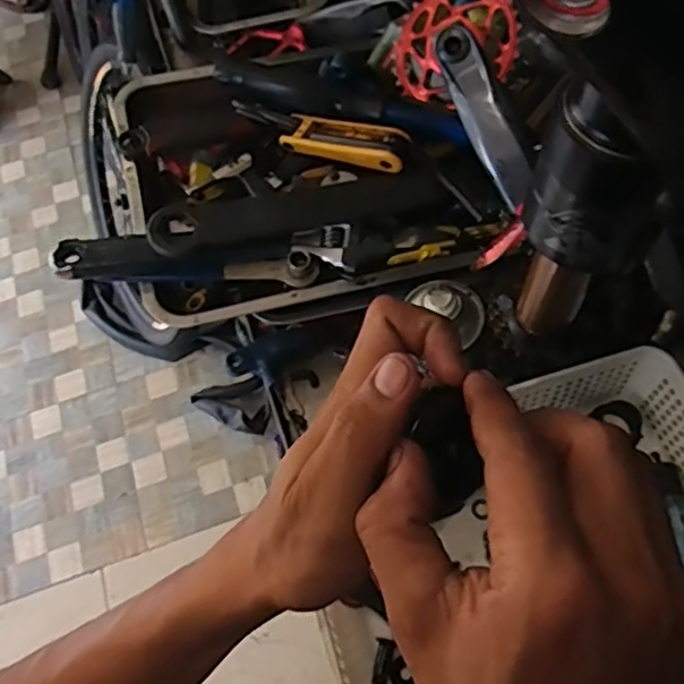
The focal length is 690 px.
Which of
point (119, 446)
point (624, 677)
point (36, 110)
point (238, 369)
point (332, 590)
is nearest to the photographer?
point (624, 677)

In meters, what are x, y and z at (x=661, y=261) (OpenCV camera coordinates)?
(0.274, -0.069, 0.573)

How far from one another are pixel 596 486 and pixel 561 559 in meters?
0.04

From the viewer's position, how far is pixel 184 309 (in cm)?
60.6

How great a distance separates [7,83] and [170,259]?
6.359 feet

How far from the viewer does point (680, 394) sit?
543mm

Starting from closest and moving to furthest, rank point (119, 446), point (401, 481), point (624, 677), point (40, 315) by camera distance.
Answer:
1. point (624, 677)
2. point (401, 481)
3. point (119, 446)
4. point (40, 315)

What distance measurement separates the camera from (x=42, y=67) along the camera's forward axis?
7.141 ft

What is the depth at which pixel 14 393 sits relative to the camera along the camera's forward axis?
1658mm

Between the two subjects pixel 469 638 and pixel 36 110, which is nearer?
pixel 469 638

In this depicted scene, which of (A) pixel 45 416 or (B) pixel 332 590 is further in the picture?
(A) pixel 45 416

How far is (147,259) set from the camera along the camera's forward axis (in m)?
0.59

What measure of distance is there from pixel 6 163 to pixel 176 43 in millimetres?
1345

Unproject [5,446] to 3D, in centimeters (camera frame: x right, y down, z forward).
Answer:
(-76.2, 23.6, 159.7)

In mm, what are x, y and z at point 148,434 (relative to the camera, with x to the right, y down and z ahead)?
(-435, 208, 1581)

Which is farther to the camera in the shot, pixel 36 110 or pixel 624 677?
pixel 36 110

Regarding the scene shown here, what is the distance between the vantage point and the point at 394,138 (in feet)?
2.04

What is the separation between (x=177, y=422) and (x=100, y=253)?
3.426 feet

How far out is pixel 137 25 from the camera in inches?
42.03

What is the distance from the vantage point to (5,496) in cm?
152.8

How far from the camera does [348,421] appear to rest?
9.51 inches

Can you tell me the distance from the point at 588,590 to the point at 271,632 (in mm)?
1313

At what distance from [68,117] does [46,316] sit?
2.319 ft
